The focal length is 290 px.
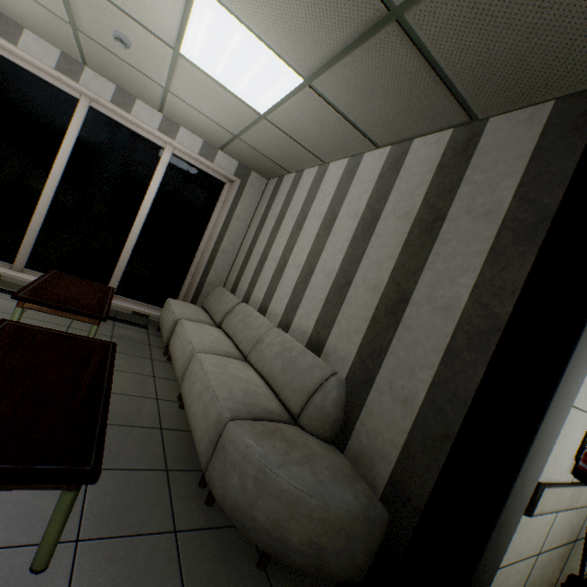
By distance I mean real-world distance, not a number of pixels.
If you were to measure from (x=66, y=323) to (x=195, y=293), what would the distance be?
2011 mm

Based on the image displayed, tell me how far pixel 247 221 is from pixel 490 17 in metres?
4.52

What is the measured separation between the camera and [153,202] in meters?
4.97

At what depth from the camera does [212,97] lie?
345 cm

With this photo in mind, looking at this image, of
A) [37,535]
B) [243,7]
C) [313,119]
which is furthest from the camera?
[313,119]

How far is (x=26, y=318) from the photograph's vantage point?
3543mm

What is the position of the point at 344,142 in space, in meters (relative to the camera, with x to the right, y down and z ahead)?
(0.56, -1.65, 3.21)

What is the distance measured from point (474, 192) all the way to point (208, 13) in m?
2.40

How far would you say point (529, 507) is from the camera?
1504mm

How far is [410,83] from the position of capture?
2.10 metres

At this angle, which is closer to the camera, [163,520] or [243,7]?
[163,520]

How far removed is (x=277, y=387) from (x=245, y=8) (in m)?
2.97

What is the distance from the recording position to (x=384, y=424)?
200cm

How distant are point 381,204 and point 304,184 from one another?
1799mm

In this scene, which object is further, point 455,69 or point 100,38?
point 100,38

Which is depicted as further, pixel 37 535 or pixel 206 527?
pixel 206 527

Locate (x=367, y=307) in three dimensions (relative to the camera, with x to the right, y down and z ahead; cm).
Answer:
(62, 12, 248)

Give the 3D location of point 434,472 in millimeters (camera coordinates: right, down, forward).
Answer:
(794, 1011, 1655)

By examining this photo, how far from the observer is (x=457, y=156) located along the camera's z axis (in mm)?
2248

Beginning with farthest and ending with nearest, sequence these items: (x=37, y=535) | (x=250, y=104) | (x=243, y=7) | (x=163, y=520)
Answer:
(x=250, y=104) > (x=243, y=7) > (x=163, y=520) > (x=37, y=535)

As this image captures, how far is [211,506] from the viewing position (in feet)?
6.66

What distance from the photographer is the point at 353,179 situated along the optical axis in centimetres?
328

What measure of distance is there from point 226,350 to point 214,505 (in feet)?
5.27
